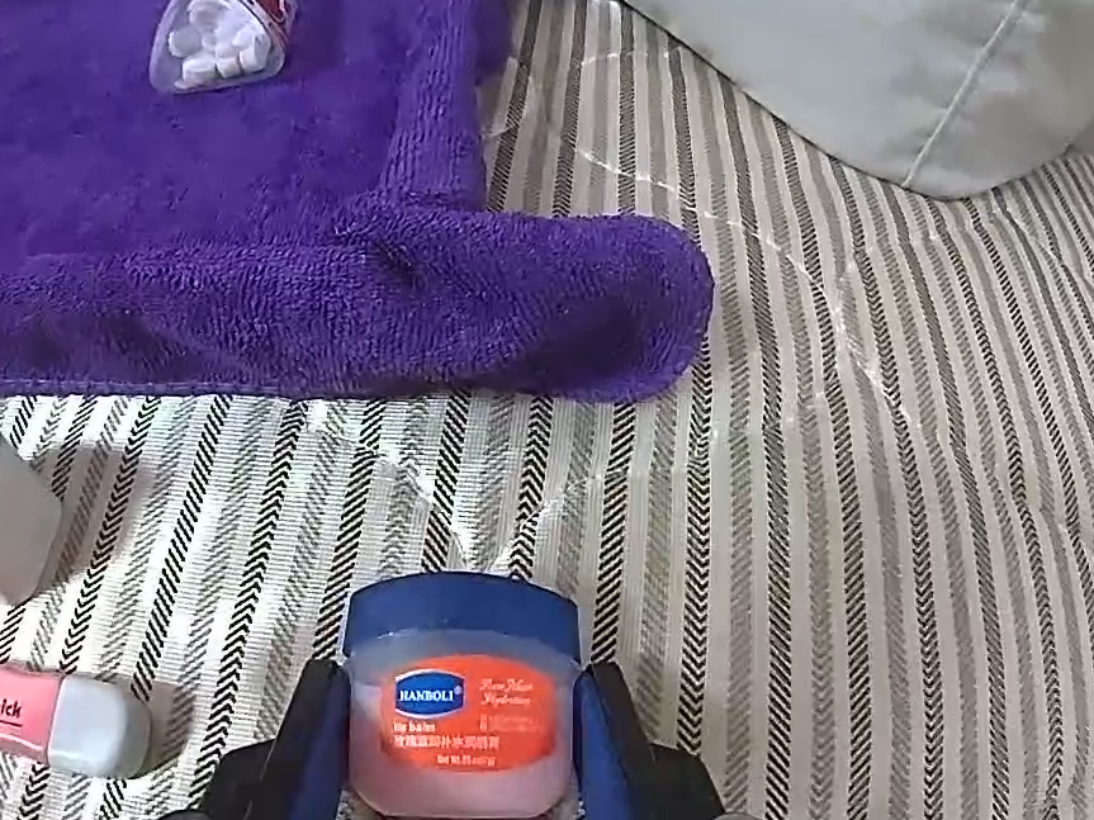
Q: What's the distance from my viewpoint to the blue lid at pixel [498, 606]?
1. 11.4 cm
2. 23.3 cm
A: 1
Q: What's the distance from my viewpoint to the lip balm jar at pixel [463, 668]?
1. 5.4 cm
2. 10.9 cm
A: 2
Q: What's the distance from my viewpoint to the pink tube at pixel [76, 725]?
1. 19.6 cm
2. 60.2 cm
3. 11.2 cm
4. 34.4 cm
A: 3
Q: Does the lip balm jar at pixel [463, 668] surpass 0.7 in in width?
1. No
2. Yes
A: 2
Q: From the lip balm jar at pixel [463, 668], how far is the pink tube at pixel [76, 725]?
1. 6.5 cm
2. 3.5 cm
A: 1
